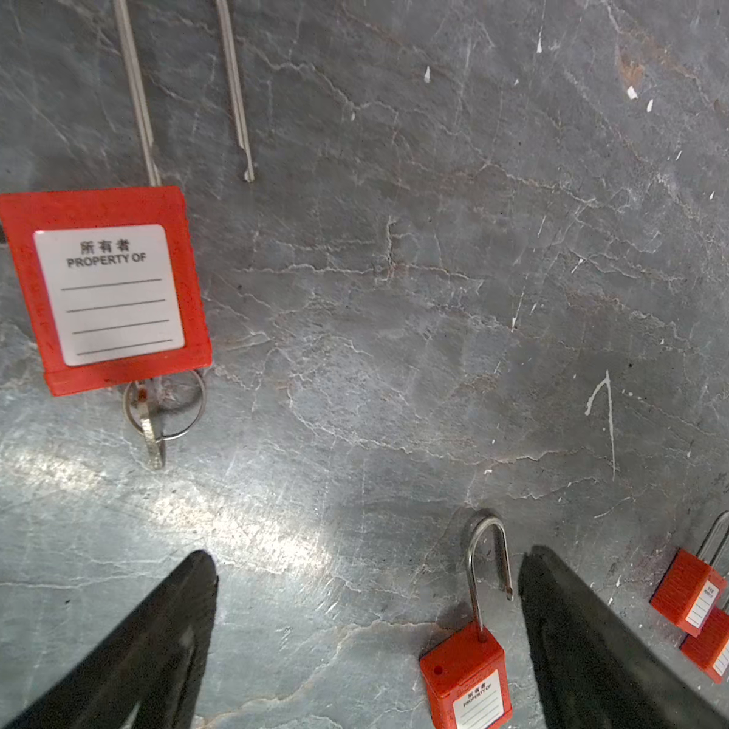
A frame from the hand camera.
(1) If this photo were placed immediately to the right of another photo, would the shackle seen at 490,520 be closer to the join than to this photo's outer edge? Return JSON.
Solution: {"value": "no"}
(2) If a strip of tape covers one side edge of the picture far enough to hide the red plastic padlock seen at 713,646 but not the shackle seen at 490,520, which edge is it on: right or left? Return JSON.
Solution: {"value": "right"}
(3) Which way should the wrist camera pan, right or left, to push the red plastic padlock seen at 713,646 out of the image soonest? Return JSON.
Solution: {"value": "left"}
